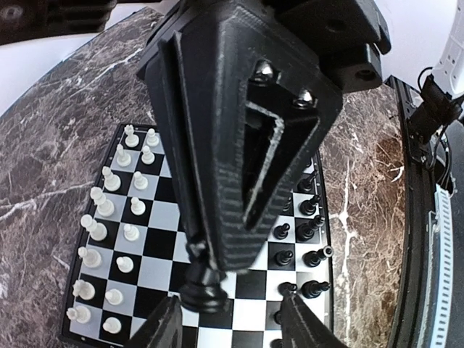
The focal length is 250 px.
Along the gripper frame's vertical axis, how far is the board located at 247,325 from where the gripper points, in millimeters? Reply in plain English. The up/down move of the end effector in its own frame that lines it up with the board located at 247,325 is 131 mm down.
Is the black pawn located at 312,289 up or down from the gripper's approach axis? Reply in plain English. To aim directly at the black pawn located at 312,289, the end effector must shift, in its own frame, down.
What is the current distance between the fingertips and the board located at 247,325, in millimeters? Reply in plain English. The distance from the fingertips to the board located at 247,325 is 150 mm.
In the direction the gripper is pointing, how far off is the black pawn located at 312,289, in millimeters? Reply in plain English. The along-axis distance from the fingertips to the black pawn located at 312,289 works out to 94 mm.
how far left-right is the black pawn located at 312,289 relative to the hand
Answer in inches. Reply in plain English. Relative to the jaws, the side-to-side position of the black pawn located at 312,289 is 3.3 in to the right.
